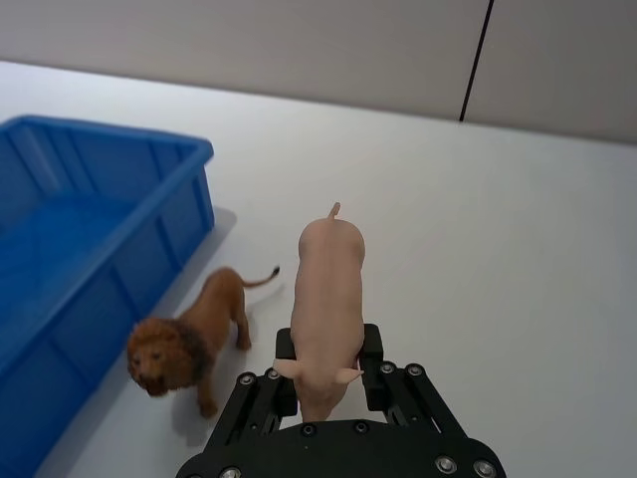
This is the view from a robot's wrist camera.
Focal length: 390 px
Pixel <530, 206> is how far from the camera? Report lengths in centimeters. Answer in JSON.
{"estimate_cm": 33.4}
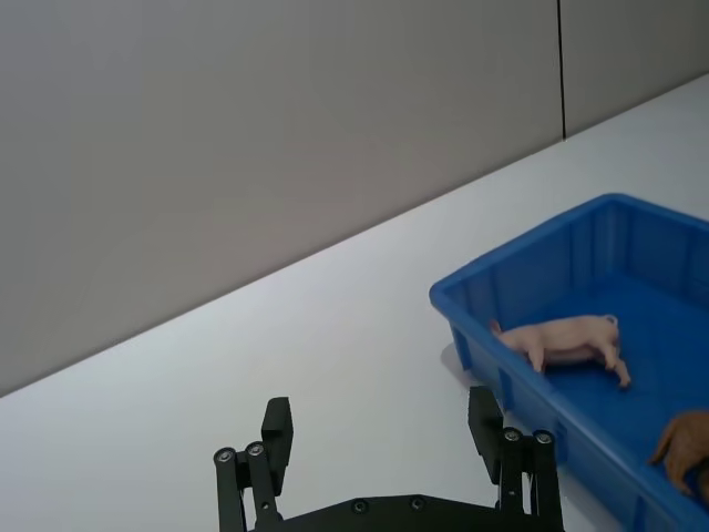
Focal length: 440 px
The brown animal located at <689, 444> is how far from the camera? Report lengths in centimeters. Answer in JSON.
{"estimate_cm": 21.5}
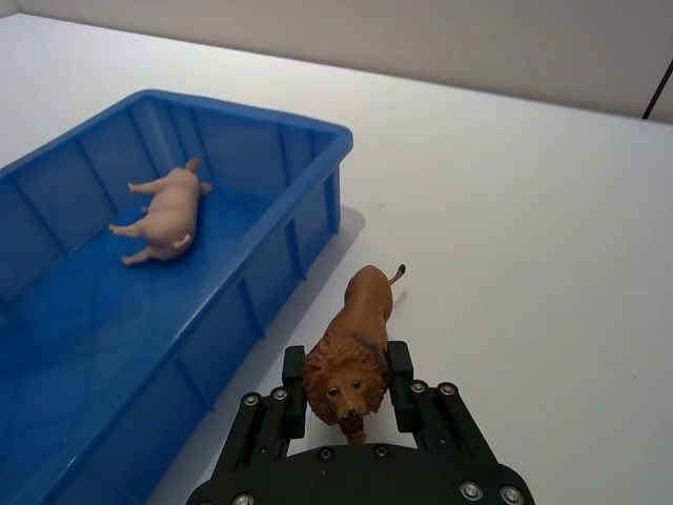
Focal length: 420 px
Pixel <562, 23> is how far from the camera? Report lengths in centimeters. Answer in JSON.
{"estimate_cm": 36.6}
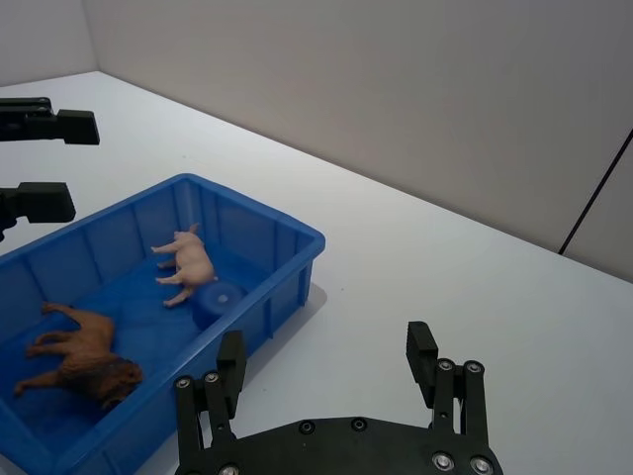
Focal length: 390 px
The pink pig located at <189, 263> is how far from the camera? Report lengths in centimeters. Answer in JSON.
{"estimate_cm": 35.2}
